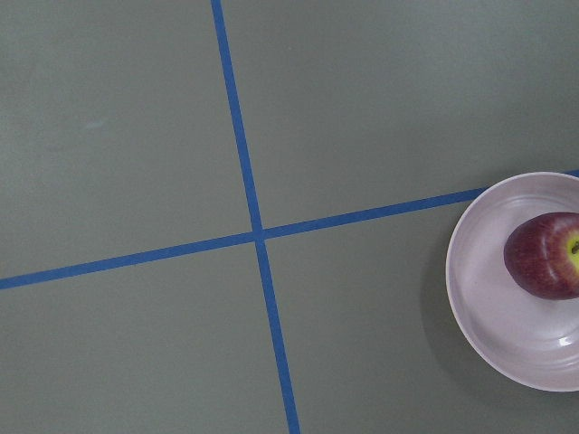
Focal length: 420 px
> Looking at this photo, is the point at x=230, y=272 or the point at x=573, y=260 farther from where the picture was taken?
The point at x=230, y=272.
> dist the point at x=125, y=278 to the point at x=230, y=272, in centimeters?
10.2 cm.
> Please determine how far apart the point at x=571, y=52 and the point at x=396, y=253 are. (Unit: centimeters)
28.5 cm.
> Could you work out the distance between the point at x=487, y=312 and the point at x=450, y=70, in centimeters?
24.7 cm.
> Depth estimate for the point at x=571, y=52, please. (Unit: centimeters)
43.9 cm.
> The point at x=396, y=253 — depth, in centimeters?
41.2 cm.
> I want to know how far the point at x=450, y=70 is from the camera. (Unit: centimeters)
43.6 cm.
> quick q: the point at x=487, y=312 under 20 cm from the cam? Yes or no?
No.
